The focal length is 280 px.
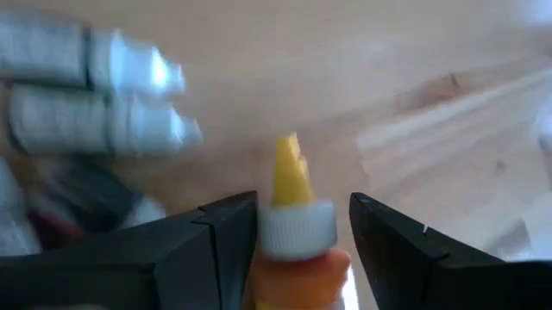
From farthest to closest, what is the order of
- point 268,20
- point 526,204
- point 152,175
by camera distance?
point 526,204 → point 268,20 → point 152,175

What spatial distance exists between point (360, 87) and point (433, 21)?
74mm

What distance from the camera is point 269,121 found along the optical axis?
12.0 cm

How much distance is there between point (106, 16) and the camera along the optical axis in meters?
0.098

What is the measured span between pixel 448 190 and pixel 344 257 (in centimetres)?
10.2

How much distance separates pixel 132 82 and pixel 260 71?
0.052 meters

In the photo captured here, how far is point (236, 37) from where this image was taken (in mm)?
117

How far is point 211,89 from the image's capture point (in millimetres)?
111

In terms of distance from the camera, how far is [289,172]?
10.0cm

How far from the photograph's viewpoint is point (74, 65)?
0.257ft

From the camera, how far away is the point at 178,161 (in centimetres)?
10.5

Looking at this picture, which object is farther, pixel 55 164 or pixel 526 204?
pixel 526 204

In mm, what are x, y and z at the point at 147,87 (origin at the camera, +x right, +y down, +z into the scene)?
(-42, -22, 89)

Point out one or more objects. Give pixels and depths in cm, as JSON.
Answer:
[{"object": "orange bottle", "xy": [294, 250], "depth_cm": 9.0}]

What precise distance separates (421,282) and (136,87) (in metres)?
0.094

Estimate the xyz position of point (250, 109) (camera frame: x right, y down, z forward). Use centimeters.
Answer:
(-1.3, -2.0, 11.7)

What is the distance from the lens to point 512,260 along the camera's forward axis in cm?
18.4

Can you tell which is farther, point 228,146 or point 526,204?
point 526,204
